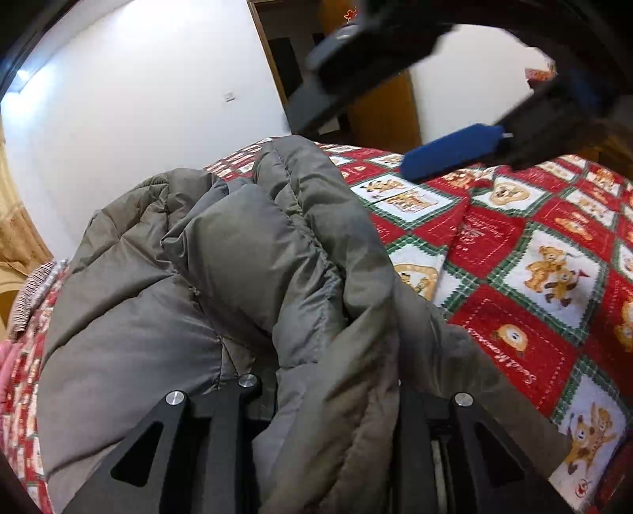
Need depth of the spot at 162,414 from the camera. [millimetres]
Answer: about 51 mm
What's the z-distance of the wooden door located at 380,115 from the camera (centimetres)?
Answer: about 196.3 cm
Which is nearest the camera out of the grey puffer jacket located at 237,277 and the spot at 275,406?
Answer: the spot at 275,406
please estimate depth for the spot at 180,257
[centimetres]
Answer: about 11.9 cm
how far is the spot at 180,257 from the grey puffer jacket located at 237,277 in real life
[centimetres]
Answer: about 4.3 cm
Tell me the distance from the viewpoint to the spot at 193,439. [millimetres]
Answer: about 52 mm
